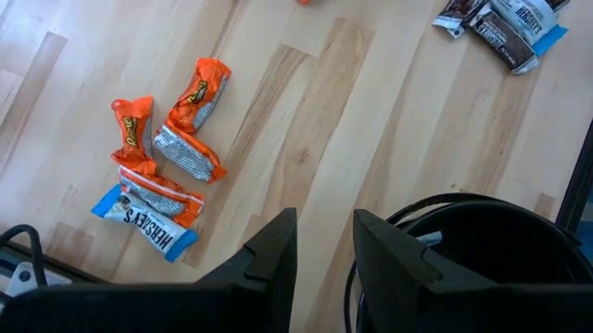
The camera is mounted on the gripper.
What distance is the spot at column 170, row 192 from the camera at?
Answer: around 27.0cm
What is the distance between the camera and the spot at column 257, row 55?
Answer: around 29.8cm
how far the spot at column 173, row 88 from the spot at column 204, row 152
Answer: around 8.0cm
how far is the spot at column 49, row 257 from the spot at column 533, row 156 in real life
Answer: around 47.7cm
